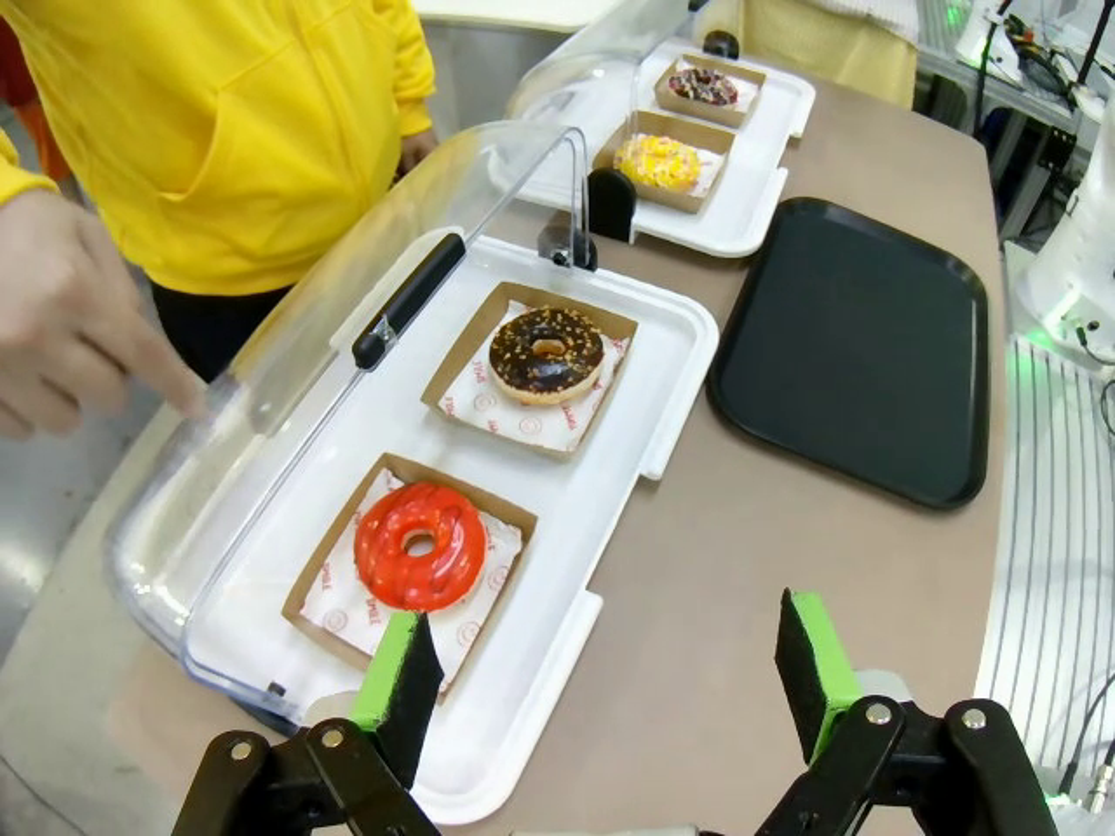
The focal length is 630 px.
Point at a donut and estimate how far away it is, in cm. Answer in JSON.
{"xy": [431, 582], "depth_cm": 39.7}
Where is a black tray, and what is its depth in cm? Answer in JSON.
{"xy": [849, 364], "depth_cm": 53.6}
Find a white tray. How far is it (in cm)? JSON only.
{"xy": [490, 721], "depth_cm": 37.8}
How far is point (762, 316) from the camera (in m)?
0.57
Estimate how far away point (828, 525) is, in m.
0.45
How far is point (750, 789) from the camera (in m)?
0.35
